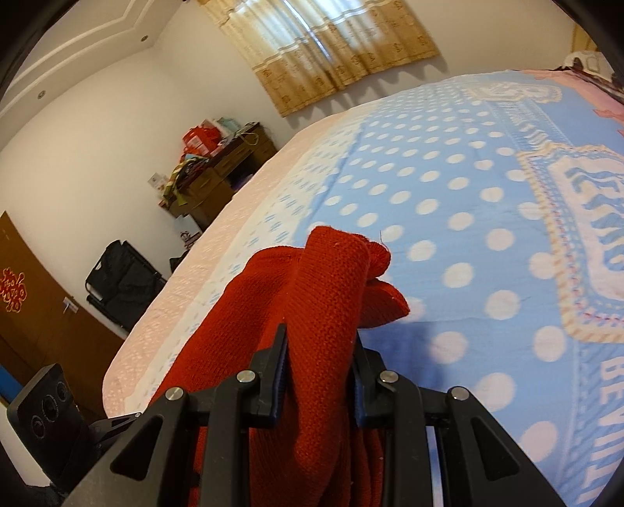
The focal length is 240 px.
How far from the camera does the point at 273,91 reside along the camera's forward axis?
1.73 metres

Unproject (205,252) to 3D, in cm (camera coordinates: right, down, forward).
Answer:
(-29.3, -4.4, 60.3)

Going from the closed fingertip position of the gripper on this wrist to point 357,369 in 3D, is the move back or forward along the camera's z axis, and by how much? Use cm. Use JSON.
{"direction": "back", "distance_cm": 4.8}

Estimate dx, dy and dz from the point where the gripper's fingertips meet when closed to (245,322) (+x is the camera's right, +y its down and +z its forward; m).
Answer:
(-0.043, -0.003, 0.014)

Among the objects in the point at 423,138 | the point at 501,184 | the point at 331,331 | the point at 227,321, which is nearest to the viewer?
the point at 331,331

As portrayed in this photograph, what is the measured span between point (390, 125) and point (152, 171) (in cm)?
217.0

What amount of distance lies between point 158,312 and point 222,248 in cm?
25.1

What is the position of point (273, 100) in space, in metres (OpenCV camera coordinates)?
(-0.372, -1.558, 1.809)

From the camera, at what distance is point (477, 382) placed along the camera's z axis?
125 mm

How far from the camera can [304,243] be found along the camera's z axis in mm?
361

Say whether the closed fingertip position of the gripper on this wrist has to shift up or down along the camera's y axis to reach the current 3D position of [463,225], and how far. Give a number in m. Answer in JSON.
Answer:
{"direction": "up", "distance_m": 0.083}

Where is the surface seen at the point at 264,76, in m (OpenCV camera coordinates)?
(-0.446, -1.731, 1.617)

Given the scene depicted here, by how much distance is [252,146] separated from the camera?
6.645 ft

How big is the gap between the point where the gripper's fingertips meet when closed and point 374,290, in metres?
0.04

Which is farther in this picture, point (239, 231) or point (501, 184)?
point (239, 231)

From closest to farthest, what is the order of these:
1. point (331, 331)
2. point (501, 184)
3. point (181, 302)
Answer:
point (331, 331)
point (501, 184)
point (181, 302)

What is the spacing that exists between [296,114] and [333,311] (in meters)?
2.36

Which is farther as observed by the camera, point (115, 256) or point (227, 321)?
point (115, 256)

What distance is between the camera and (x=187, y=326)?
40.9 cm

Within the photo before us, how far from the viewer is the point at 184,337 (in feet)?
1.26

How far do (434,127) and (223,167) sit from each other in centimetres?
182.3

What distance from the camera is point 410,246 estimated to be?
0.820 ft

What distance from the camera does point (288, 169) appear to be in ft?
2.35

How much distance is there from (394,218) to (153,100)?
2837 mm

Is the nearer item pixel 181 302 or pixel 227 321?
pixel 227 321

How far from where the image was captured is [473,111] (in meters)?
0.37

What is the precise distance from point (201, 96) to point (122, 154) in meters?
1.15
